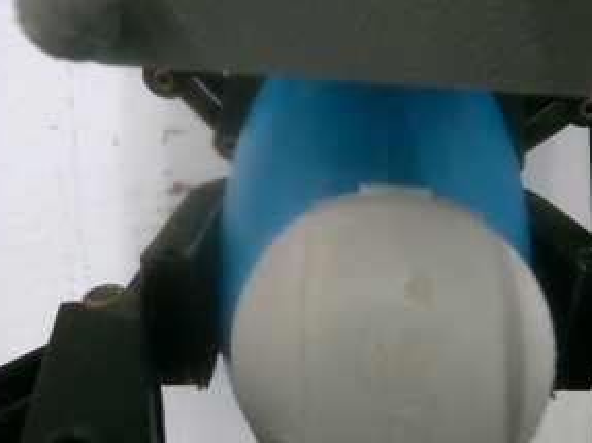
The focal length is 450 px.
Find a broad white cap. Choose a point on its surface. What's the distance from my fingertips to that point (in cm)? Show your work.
Where the fingertips would meet: at (354, 221), depth ≈ 11.2 cm
Broad white cap: at (395, 330), depth ≈ 5.6 cm
Forward = object depth − fingertip depth = 5.6 − 11.2 = -5.6 cm
Right of the fingertips ≈ 0.0 cm
Down from the fingertips ≈ 1.0 cm
Total distance = √(forward² + right² + down²) = √((-5.6)² + 0.0² + 1.0²) = 5.7 cm
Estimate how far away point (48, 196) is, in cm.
26.6
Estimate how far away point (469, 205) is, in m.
0.072
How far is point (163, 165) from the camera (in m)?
0.262
